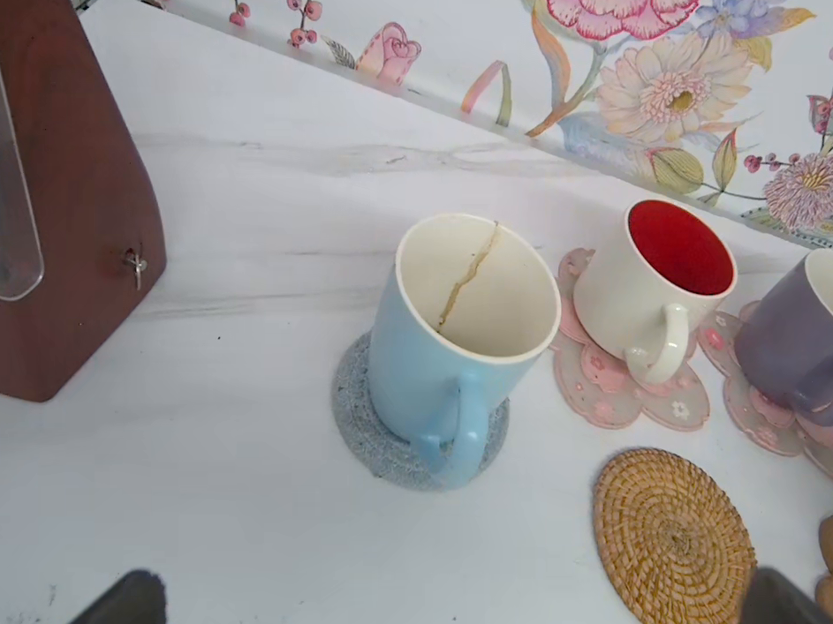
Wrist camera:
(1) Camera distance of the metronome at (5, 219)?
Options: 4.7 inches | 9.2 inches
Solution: 9.2 inches
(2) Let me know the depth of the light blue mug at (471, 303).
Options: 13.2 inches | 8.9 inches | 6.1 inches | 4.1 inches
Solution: 13.2 inches
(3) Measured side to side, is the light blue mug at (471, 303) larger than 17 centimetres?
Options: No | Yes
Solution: No
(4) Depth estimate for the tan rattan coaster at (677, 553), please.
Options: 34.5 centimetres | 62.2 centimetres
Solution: 34.5 centimetres
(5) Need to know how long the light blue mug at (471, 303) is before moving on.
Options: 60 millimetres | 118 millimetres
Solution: 118 millimetres
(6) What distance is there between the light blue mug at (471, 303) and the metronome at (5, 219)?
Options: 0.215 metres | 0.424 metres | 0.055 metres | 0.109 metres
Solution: 0.215 metres
